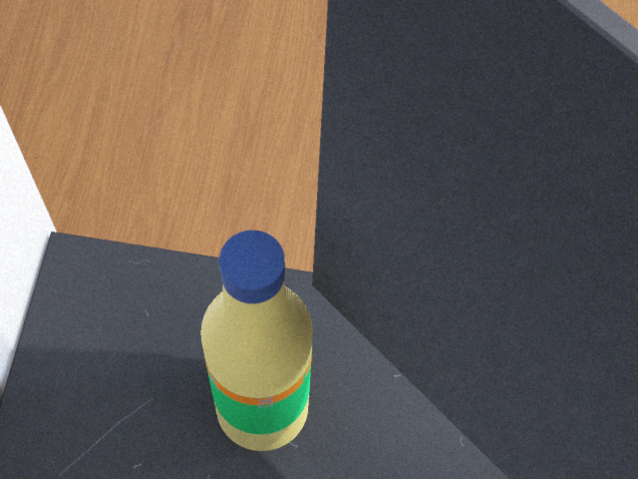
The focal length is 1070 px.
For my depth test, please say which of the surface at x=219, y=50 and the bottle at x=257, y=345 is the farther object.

The surface at x=219, y=50.

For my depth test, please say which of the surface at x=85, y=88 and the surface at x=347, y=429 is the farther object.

The surface at x=85, y=88.

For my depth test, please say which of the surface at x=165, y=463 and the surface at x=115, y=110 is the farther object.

The surface at x=115, y=110.

